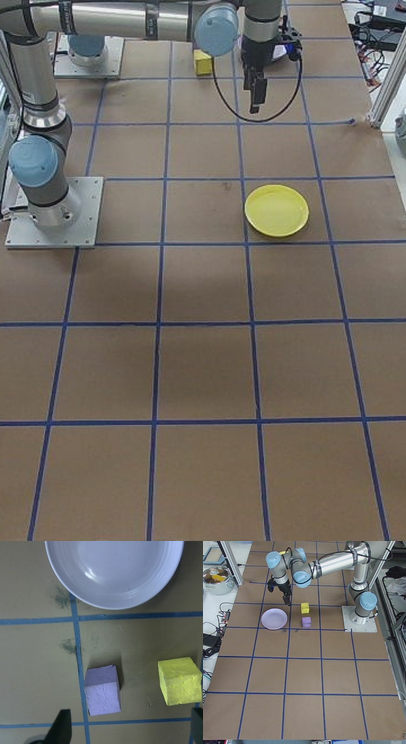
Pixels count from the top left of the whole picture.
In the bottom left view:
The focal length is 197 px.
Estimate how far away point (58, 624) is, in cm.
34.7
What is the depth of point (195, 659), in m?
0.379
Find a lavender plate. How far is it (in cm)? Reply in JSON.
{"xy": [114, 571], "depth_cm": 31.4}
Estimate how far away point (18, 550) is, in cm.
30.3
